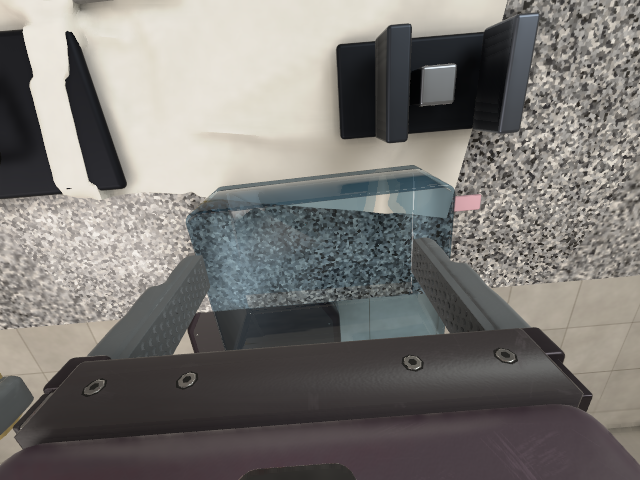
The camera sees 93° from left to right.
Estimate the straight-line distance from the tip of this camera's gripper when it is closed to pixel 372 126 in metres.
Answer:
0.183

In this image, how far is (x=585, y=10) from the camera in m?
0.272

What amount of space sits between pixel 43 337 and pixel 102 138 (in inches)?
59.35

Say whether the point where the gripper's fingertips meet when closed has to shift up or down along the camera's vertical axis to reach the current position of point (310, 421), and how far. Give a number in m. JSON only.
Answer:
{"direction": "down", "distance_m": 0.023}

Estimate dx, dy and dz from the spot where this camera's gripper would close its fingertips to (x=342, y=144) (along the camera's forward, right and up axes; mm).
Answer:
(145, 29, 110)

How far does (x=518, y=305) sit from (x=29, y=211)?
1.576 m

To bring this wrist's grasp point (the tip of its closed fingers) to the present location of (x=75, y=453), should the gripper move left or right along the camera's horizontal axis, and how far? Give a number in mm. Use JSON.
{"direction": "left", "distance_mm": 38}

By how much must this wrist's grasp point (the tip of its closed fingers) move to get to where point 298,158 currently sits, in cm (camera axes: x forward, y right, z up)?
(15.2, -1.7, 9.7)

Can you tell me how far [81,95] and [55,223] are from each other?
15.1 cm

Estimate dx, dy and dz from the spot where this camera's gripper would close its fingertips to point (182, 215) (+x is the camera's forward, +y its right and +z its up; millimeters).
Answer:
(173, -147, 40)

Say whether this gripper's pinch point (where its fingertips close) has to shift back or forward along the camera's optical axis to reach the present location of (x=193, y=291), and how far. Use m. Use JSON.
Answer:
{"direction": "back", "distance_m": 0.019}

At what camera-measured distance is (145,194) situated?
1.068 feet

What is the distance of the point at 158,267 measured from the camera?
1.186 feet

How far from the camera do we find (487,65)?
0.249 metres

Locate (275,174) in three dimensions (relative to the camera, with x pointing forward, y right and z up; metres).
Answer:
(0.321, -0.047, 0.070)

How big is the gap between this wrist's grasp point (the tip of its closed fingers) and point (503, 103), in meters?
0.201

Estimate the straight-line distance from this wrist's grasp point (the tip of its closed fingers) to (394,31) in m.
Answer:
0.175

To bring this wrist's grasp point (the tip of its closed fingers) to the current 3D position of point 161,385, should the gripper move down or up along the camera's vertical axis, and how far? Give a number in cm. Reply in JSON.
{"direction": "down", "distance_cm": 2.0}

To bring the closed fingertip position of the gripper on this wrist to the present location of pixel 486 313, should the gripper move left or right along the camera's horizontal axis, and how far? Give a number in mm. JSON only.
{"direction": "right", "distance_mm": 60}

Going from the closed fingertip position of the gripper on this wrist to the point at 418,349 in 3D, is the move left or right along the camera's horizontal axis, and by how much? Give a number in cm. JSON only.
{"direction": "right", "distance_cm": 2.9}
